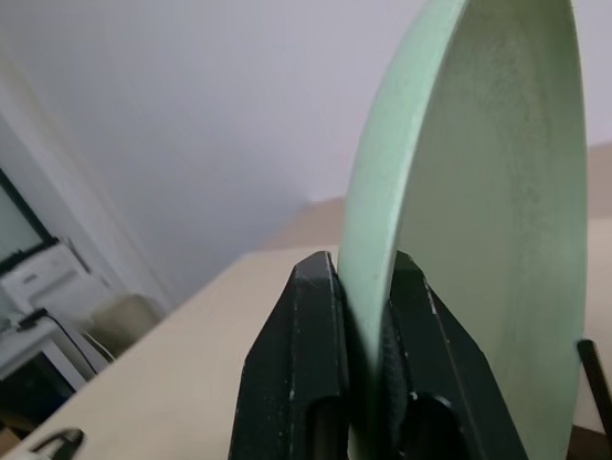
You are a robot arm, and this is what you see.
Judging from the image, how far is the spot at pixel (381, 377) from the spot at pixel (577, 366) (centimetres)? Digits only. 16.7
Which lies at a shorter distance from the camera: the spot at pixel (577, 366) or the spot at pixel (381, 377)? spot at pixel (381, 377)
Quick one: the spot at pixel (426, 302) or the spot at pixel (506, 139), which is farther out from the camera? spot at pixel (506, 139)
Find the depth of the spot at pixel (407, 89). In centimetres, please. Digits only. 7.2
How far back from the lens is the spot at pixel (288, 313) (centimetres)? Digits only. 6.9
Depth estimate for the spot at pixel (559, 248), please. In centimetres, please. Digits only. 19.6
